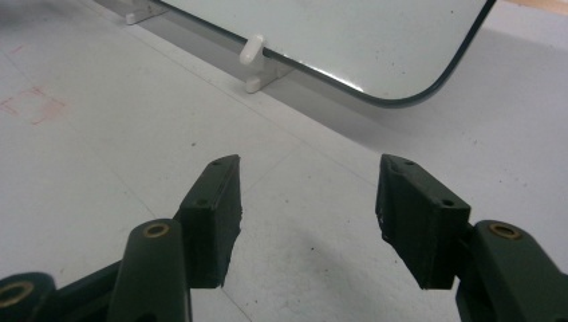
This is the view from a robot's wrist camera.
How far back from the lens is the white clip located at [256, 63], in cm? 20.0 cm
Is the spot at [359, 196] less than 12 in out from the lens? yes
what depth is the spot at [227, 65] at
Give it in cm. 23.9 cm
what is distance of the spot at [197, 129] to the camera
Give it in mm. 193 mm
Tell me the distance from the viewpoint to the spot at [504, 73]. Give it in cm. 22.8 cm
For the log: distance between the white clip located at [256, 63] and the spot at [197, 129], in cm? 6.0 cm
